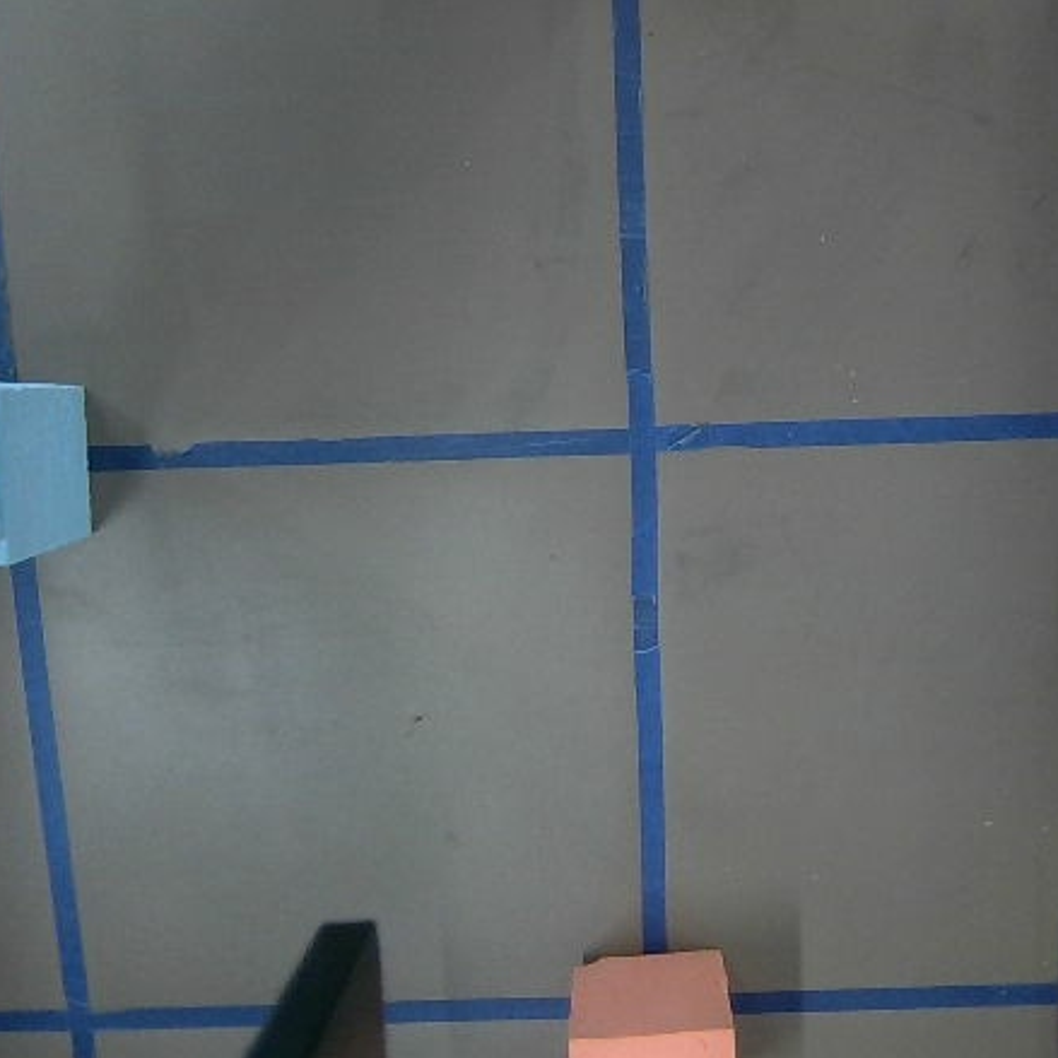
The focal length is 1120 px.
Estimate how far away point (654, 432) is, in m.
0.433
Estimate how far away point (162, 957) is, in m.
0.469
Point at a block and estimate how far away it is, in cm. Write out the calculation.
Pixel: (651, 1025)
Opposite edges: (569, 1033), (733, 1033)
Size in the image = 733 - 569 = 164 px
Actual size ≈ 6.0 cm
Distance from the camera = focal length * actual size / size in the image = 1120 * 6.0 / 164 = 41.0 cm
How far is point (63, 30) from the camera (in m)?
0.411
